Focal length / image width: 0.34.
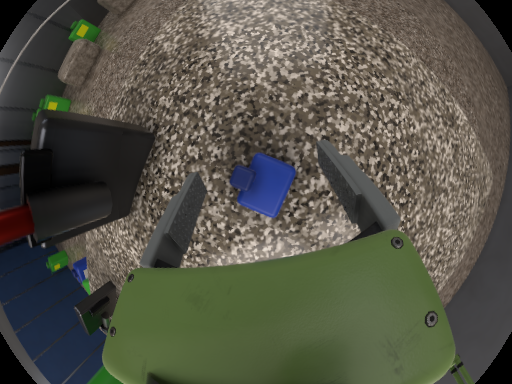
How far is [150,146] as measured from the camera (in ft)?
0.60

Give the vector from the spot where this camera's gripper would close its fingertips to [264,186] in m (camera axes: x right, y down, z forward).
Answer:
(0.006, 0.016, 0.015)

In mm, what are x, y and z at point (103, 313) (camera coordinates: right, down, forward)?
(-342, 272, 217)

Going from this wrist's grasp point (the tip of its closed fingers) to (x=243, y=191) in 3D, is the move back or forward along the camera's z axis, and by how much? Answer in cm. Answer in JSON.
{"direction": "forward", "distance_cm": 1.9}

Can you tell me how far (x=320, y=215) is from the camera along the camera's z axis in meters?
0.18

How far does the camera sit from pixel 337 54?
0.480ft

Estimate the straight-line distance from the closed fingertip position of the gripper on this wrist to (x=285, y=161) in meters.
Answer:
0.04

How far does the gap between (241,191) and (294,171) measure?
0.05 m

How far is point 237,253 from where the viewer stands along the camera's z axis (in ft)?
0.65

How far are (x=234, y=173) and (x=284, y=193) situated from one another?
0.05 m

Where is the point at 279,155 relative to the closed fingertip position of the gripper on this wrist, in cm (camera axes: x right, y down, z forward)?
(2.3, -1.6, 3.1)

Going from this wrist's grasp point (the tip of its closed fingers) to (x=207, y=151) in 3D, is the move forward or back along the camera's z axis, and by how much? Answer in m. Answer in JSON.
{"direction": "forward", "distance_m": 0.040}

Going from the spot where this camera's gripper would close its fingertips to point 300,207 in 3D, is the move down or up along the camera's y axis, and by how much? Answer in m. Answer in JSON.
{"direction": "down", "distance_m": 0.037}

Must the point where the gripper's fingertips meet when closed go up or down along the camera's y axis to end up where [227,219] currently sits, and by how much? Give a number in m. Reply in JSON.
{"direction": "down", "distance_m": 0.052}

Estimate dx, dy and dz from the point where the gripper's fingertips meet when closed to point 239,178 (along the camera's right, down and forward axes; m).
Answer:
(-0.015, 0.009, 0.004)

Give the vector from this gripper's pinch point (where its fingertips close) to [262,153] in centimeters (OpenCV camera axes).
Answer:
(0.5, -1.5, 1.7)

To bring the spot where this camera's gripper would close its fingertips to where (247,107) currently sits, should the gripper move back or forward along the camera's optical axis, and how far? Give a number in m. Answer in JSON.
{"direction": "forward", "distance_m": 0.027}

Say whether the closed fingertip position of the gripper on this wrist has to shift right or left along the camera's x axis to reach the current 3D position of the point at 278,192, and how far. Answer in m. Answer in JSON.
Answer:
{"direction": "right", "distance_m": 0.019}

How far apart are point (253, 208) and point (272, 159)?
49mm

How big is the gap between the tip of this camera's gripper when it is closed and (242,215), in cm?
6.7
